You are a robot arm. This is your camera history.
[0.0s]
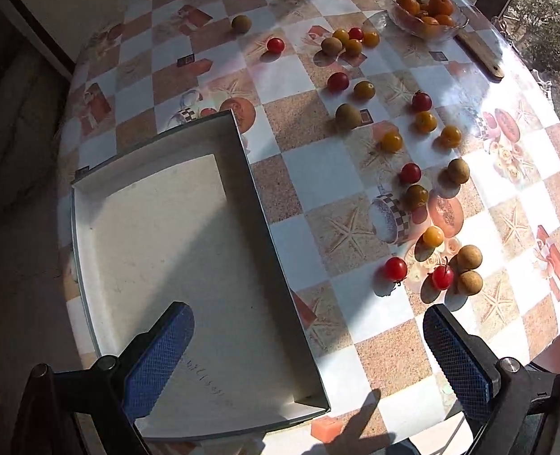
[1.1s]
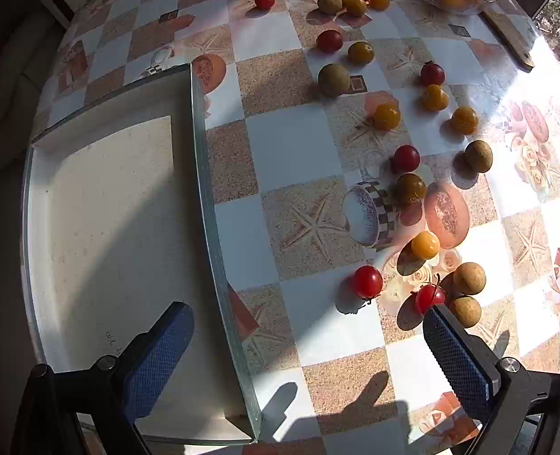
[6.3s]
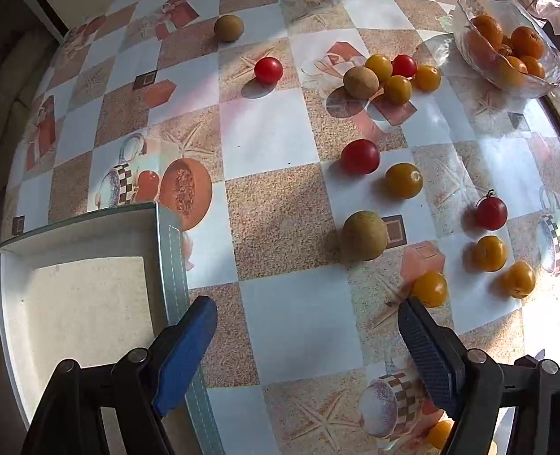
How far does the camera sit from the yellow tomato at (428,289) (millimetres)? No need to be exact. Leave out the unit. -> 137
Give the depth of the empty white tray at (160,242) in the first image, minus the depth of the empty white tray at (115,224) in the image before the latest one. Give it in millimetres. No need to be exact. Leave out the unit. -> 54
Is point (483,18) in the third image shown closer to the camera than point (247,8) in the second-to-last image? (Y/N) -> Y.
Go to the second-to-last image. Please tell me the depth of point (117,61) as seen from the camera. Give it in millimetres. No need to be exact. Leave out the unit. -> 248
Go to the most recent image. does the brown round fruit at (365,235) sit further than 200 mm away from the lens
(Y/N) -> N.
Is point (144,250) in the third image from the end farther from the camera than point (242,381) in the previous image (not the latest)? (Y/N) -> Y.
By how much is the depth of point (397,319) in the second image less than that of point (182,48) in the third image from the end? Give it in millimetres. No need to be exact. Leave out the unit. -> 141
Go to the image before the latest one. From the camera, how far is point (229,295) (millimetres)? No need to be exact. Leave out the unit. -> 198
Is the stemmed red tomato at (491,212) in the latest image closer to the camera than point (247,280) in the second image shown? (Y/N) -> Y.
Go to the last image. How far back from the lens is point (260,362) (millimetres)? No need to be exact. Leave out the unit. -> 154
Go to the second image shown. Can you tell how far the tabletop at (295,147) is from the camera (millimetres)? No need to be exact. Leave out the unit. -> 208
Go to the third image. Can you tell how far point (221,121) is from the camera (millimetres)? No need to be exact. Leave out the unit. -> 192
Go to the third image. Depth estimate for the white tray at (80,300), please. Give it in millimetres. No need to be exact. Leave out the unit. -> 172
